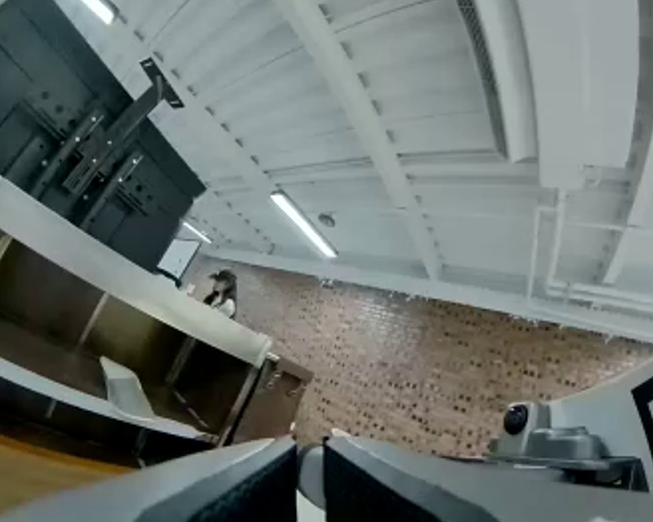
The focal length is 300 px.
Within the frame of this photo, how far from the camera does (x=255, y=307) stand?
5.11 m

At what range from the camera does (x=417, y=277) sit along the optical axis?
12.493 feet

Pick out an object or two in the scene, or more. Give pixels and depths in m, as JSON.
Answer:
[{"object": "slipper", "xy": [120, 381], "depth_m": 0.610}]

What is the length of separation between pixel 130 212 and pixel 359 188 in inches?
94.69

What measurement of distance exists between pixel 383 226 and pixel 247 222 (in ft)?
8.93

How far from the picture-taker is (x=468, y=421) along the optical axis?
2.55 m

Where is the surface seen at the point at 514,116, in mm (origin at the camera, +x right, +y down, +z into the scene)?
(1031, -815, 1454)

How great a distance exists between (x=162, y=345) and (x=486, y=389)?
2932 millimetres

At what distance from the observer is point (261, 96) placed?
8.333 feet

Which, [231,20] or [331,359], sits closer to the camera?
[231,20]

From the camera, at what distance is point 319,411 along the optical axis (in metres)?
3.41

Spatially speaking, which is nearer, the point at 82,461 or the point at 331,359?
the point at 82,461

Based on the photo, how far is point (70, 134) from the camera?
0.79m

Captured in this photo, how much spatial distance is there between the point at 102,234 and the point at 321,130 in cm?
210.7

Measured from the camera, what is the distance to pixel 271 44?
2008 mm

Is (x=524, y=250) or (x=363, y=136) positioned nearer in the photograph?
(x=363, y=136)

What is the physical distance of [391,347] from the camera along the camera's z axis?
345.3 centimetres

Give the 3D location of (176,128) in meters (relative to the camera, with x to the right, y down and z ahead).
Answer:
(-1.885, -1.723, 3.470)
